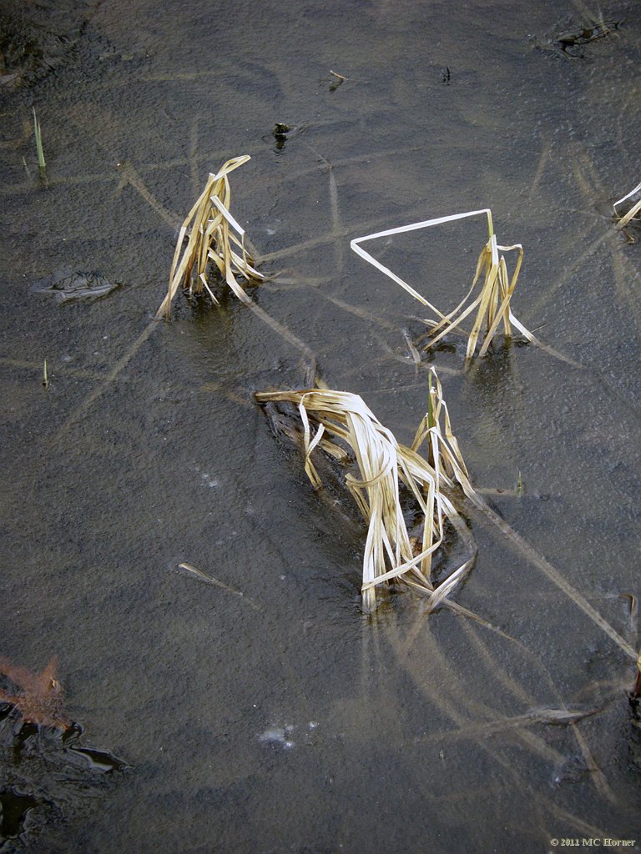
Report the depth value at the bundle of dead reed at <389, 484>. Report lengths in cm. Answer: ~192 centimetres.
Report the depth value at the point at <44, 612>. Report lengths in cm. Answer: ~188 centimetres.
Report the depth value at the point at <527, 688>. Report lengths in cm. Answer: ~183 centimetres.
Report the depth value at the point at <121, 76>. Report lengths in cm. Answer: ~276 centimetres.
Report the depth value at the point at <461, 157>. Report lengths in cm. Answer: ~262 centimetres.
